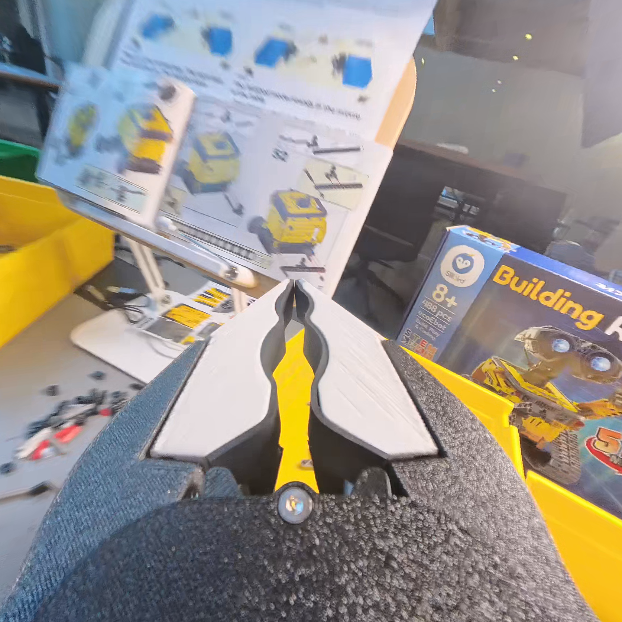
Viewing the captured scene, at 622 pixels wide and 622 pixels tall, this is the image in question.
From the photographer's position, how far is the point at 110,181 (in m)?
0.26

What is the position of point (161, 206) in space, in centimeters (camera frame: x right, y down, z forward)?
(-14.2, -9.8, 27.6)

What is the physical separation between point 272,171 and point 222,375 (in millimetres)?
216

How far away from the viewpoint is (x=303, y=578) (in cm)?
4.3

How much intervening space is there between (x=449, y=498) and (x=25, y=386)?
38.9 cm

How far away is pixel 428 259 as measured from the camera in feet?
9.78

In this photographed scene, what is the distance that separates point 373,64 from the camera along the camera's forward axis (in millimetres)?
237

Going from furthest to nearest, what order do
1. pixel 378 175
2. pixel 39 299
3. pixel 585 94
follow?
pixel 39 299 → pixel 585 94 → pixel 378 175

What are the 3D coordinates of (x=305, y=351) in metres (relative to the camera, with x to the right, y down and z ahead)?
(-0.002, 0.016, 0.116)

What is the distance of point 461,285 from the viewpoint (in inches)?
13.52

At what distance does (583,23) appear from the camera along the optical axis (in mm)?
2614

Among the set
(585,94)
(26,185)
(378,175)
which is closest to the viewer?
(378,175)

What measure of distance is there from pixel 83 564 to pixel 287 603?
1.21 inches

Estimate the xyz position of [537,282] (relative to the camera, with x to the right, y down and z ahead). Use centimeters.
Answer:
(21.3, -2.7, 29.4)

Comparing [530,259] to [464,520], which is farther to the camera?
[530,259]

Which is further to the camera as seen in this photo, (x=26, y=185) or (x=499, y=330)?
(x=26, y=185)

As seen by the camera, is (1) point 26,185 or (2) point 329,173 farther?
(1) point 26,185

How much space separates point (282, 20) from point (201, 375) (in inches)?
12.54

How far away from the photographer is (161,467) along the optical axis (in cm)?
6.0

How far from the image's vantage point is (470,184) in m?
1.44

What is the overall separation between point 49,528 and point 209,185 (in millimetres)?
265

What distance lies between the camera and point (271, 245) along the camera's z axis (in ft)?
0.82

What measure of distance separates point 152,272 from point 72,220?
232mm
